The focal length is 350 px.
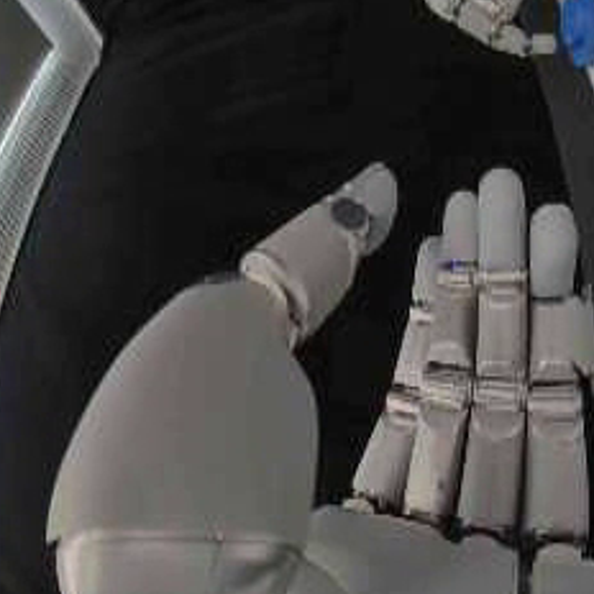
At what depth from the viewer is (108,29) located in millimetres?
1448

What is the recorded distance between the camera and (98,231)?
98.4 centimetres

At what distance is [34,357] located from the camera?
3.050 ft

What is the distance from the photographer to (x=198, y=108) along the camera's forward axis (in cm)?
99.7

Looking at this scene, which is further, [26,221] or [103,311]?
[26,221]

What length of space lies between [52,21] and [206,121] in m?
1.033

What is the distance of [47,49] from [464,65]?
162.5cm

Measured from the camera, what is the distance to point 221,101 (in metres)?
0.968

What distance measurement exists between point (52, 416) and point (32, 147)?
927 mm

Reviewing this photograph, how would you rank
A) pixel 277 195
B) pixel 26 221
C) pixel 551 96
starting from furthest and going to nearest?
pixel 26 221
pixel 277 195
pixel 551 96

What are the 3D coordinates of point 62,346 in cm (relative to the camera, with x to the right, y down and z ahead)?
(-67.5, 10.9, 89.2)

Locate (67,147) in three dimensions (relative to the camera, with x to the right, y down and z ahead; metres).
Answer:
(-0.972, -0.503, 1.275)

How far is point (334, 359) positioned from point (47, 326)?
2.964 feet

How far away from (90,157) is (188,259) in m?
0.702

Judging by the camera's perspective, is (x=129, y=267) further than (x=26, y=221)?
No

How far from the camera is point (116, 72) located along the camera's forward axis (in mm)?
1330

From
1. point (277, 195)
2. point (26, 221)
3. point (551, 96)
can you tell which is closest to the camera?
point (551, 96)

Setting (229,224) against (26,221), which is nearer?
(229,224)

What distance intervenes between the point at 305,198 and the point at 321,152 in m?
0.105

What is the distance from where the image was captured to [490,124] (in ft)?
2.119

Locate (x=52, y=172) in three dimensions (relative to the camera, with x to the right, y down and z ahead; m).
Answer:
(-1.031, -0.416, 1.260)

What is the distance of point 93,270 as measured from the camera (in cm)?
93.7

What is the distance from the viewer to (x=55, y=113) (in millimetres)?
1279
